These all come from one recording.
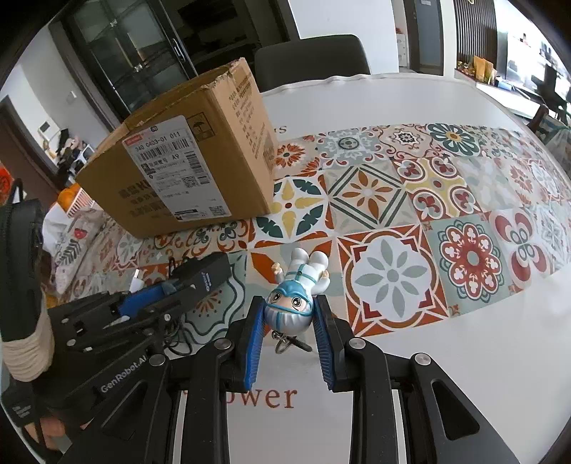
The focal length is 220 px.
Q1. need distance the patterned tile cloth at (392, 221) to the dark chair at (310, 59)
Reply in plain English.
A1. Close to 0.666m.

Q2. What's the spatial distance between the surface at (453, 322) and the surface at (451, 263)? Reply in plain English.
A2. Somewhere around 0.056m.

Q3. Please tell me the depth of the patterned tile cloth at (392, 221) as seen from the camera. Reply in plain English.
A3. Its depth is about 0.203m.

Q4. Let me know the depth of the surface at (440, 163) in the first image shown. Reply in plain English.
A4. Somewhere near 0.224m.

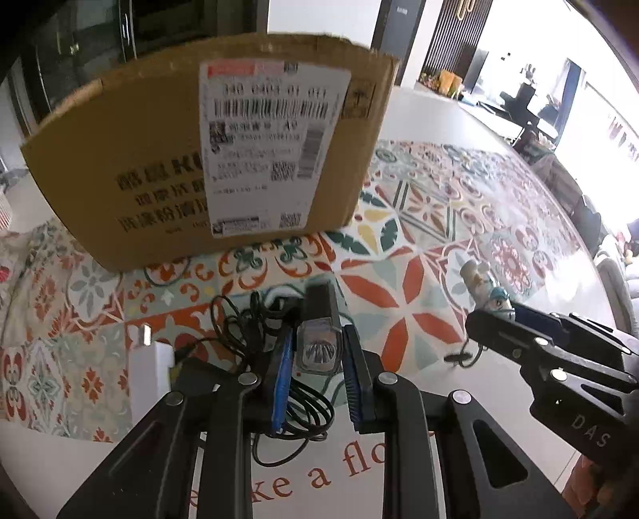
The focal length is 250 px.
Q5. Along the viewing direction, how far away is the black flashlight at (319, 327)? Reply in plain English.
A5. Its depth is about 0.114m.

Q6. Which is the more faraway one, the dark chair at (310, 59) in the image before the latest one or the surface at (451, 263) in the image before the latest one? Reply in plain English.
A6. The dark chair at (310, 59) in the image before the latest one, by depth.

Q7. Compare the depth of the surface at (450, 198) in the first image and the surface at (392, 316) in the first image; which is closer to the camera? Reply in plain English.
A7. The surface at (392, 316) in the first image.

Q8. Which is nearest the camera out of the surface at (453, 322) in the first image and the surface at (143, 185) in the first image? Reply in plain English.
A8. The surface at (453, 322) in the first image, I think.

